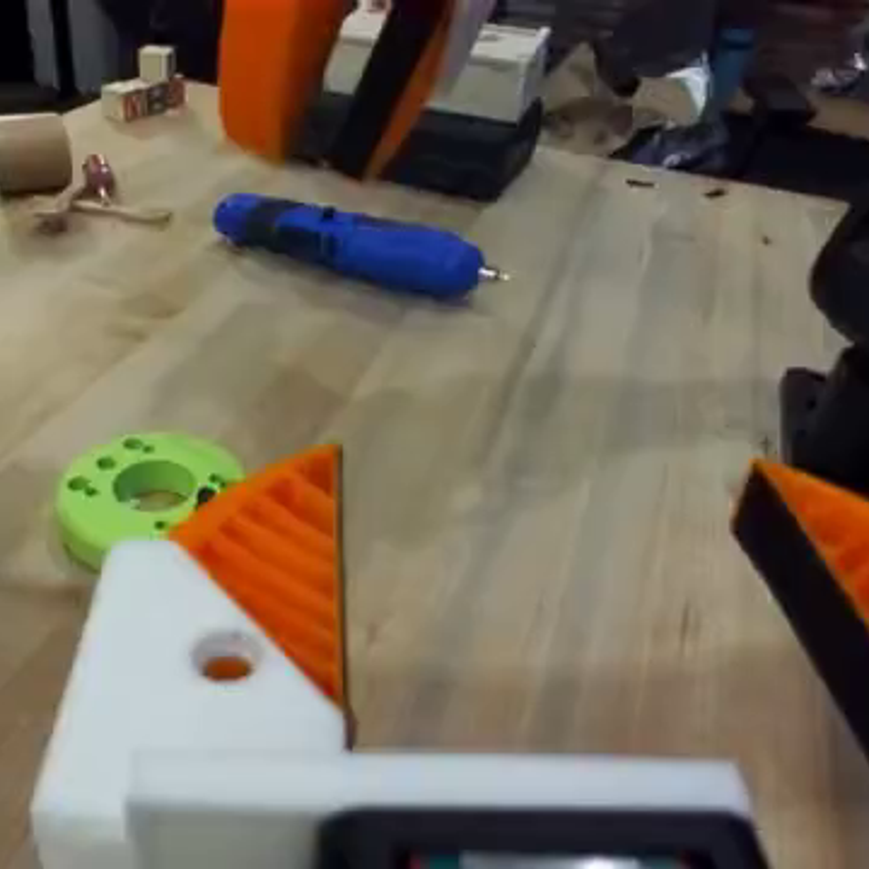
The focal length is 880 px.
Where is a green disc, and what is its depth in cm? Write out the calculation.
Pixel: (141, 481)
Opposite edges: (61, 526), (219, 447)
Span in pixels = sqrt((219 - 61)**2 + (526 - 447)**2) = 177 px
Real span ~ 8.5 cm
Depth = focal length * real span / span in pixels = 880 * 8.5 / 177 = 42.3 cm
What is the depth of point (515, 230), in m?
0.74
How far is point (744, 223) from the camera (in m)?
0.80
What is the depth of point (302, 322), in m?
0.59
